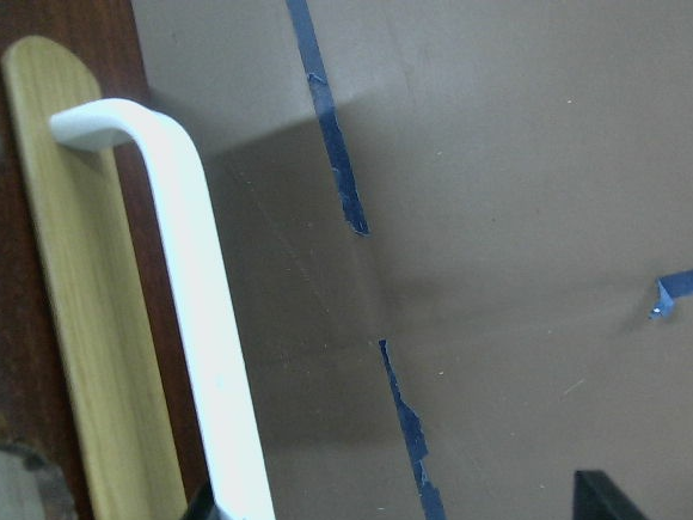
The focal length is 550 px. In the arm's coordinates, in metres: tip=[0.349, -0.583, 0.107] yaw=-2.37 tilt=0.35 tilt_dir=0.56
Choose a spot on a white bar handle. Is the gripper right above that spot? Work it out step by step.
White bar handle: at (92, 126)
Spot straight below the gripper: (462, 405)
Offset right in the picture ≈ -0.074 m
Offset up in the picture ≈ 0.104 m
Picture right, in the arm's axes = (cos(yaw), sin(yaw)) = (cos(-2.37), sin(-2.37)) = (-0.717, -0.697)
Picture up, in the arm's axes = (-sin(yaw), cos(yaw)) = (0.697, -0.717)
Move = offset right × picture right + offset up × picture up = -0.074 × (-0.717, -0.697) + 0.104 × (0.697, -0.717) = (0.126, -0.023) m
New position = tip + move = (0.349, -0.583) + (0.126, -0.023) = (0.475, -0.606) m
Length of the move = √(0.126² + (-0.023)²) = 0.128 m
Lined up (within 0.02 m)? 0.128 ≥ 0.02, so no
